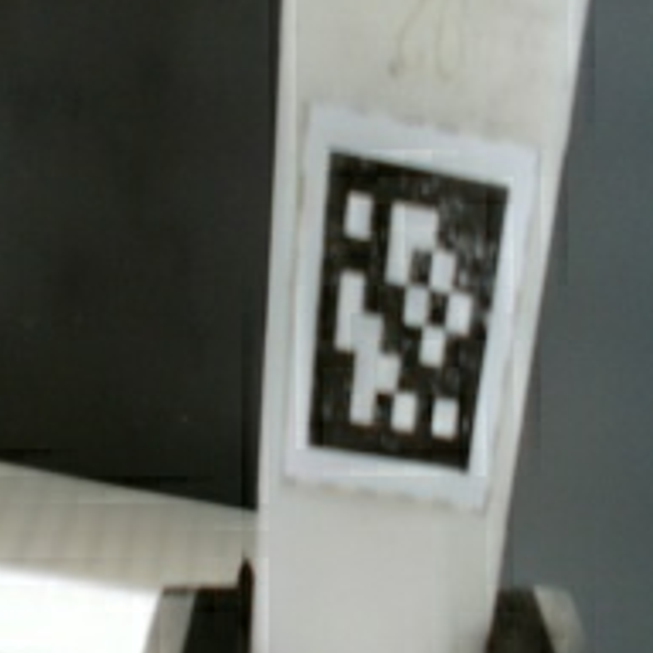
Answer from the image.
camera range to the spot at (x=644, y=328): 20.2 cm
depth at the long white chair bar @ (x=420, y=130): 6.4 cm
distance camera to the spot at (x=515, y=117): 6.4 cm
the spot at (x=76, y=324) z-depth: 17.7 cm
